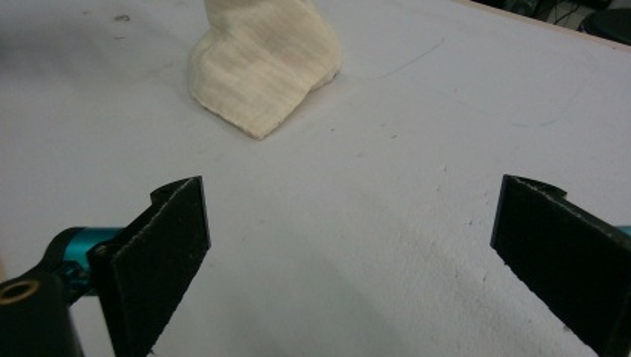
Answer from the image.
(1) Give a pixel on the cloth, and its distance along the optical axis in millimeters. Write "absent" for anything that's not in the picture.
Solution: <261, 63>, 251 millimeters
